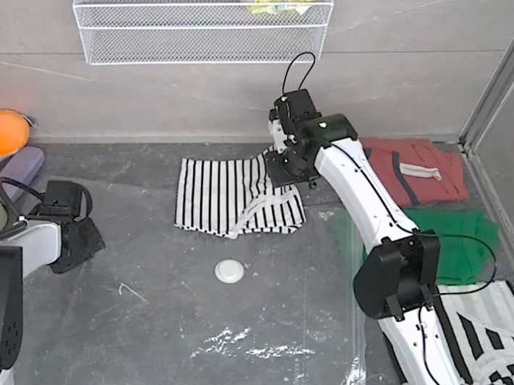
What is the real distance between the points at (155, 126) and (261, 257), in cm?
41.8
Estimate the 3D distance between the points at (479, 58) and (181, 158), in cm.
66.7
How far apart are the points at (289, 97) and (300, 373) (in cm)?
44.9
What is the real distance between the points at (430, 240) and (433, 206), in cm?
46.8
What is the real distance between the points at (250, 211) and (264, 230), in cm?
4.8
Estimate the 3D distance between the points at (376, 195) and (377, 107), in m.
0.53
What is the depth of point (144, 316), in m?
0.95
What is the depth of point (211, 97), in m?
1.18
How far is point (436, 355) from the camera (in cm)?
69.9
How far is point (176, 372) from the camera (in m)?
0.89
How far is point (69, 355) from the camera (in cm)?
90.5
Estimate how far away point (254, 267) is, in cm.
101.6
